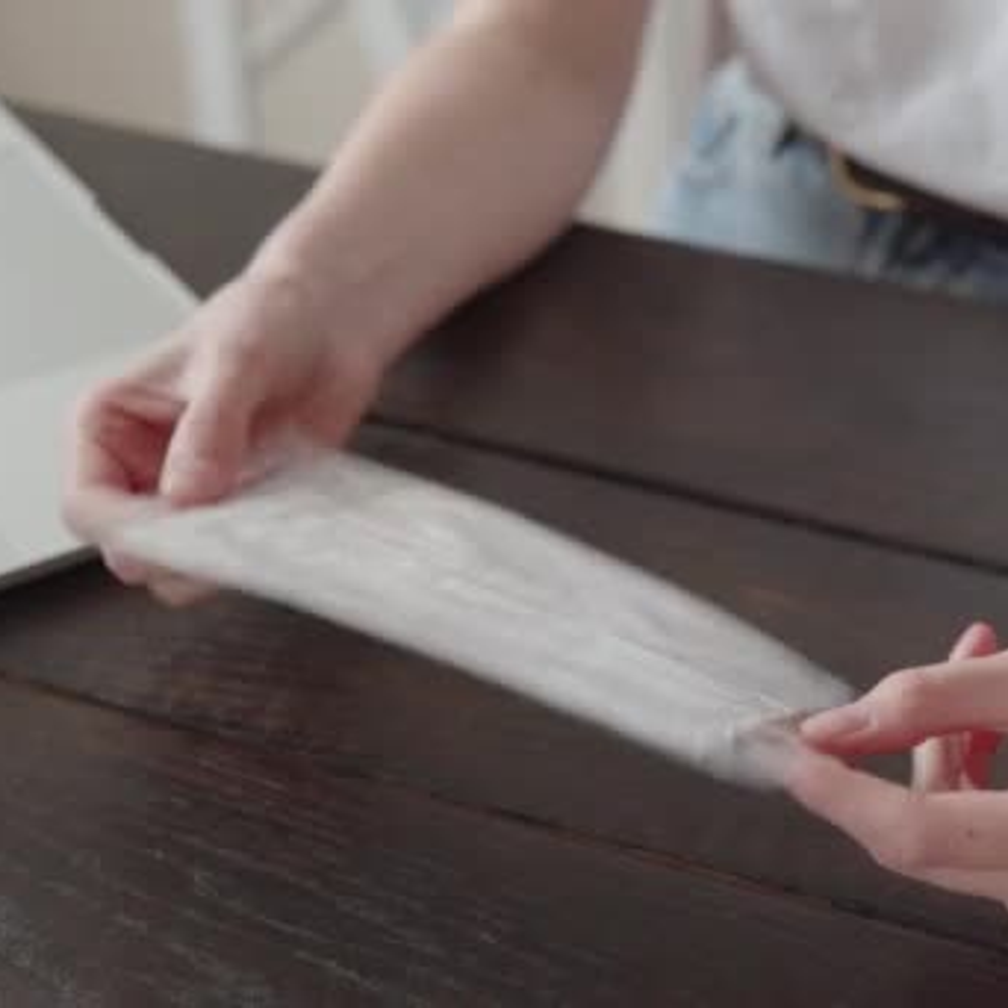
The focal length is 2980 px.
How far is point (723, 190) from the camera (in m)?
1.31
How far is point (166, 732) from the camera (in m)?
0.92
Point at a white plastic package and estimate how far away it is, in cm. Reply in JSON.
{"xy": [502, 605], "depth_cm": 89.9}
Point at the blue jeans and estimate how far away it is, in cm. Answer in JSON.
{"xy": [974, 266], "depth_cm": 125.1}
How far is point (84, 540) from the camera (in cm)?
95.8
